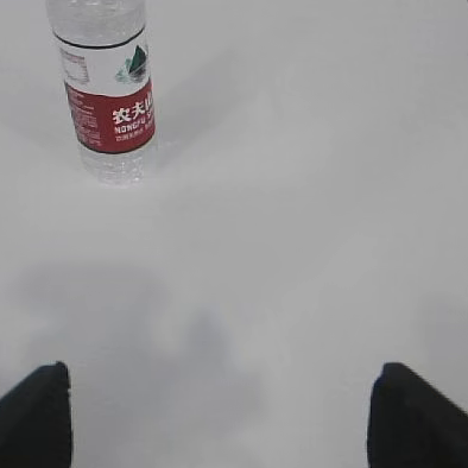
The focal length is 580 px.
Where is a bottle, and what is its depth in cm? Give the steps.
Location: (105, 94)
Opposite edges: (68, 92), (150, 85)
Size in the image = sqrt((150 - 68)^2 + (92 - 85)^2) = 82 px
True size: about 5.7 cm
Distance = focal length * true size / size in the image = 580 * 5.7 / 82 = 40.3 cm
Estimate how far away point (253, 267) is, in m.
0.421
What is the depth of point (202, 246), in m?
0.433
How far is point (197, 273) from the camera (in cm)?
41.7
